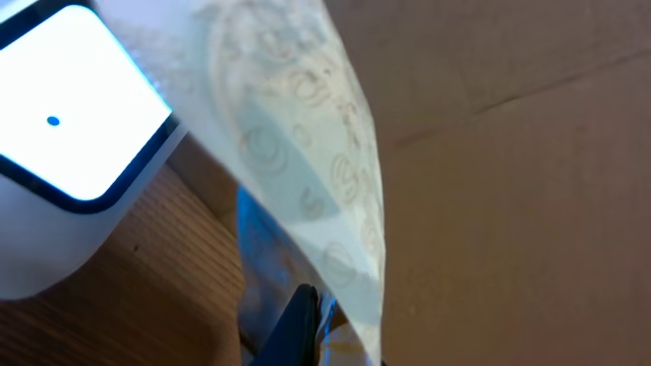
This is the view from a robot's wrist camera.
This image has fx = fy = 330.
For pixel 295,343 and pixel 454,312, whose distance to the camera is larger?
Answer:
Pixel 454,312
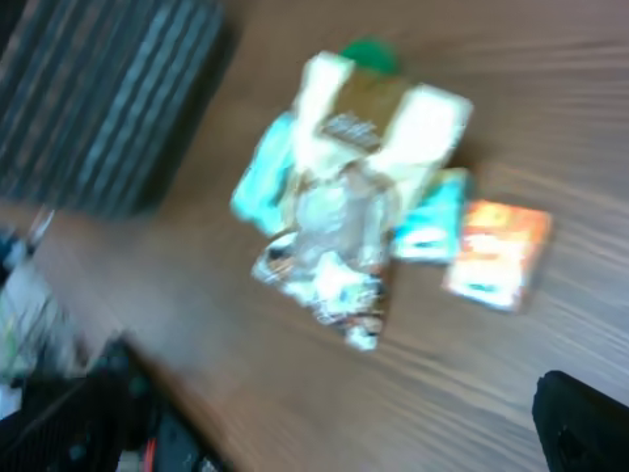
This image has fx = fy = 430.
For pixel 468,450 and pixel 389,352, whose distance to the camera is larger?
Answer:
Pixel 389,352
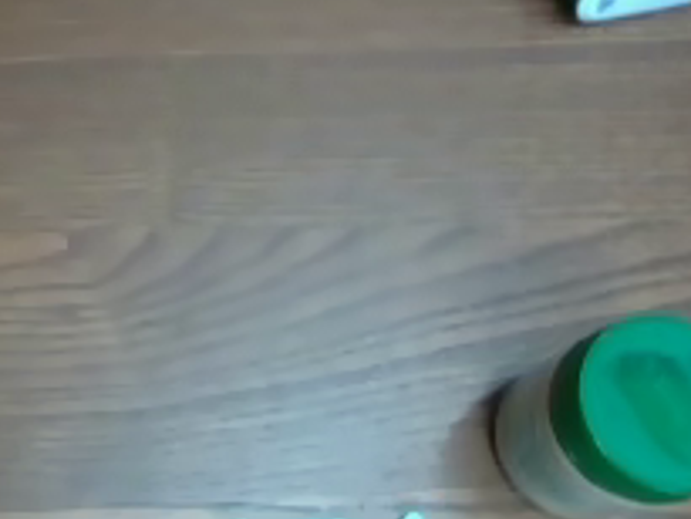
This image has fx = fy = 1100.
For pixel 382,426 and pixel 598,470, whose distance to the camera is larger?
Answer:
Pixel 382,426
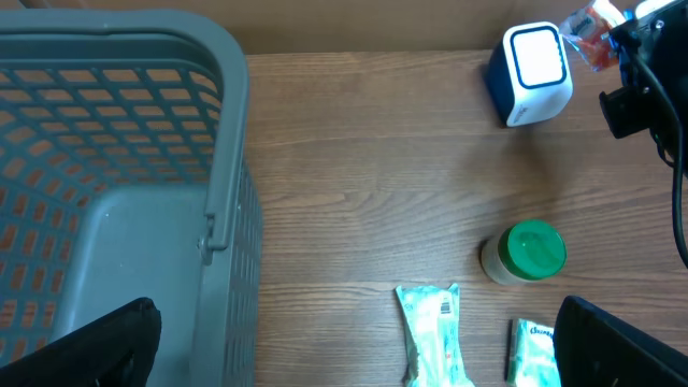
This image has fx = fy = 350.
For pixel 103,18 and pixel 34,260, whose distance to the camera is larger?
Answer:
Pixel 34,260
